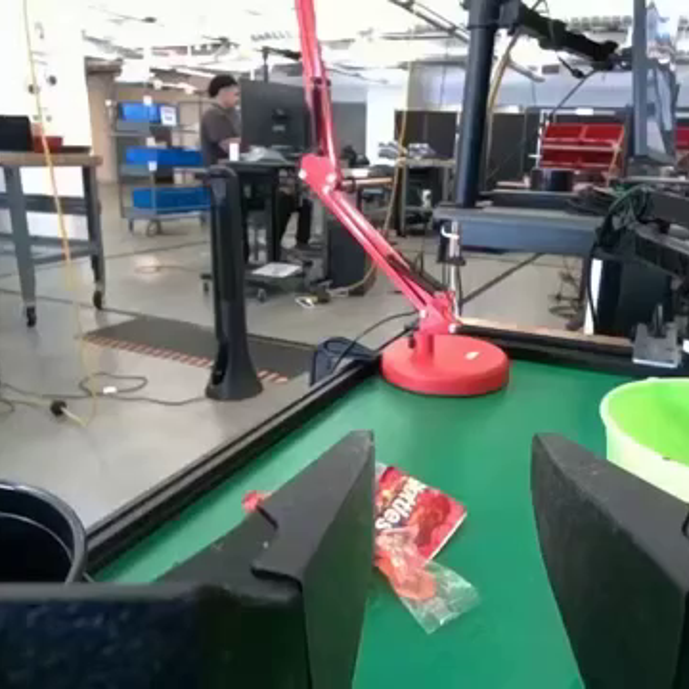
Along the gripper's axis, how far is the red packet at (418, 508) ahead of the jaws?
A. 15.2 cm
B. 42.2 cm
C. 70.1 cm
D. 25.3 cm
D.

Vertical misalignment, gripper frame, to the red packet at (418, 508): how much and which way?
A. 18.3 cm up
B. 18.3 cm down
B.

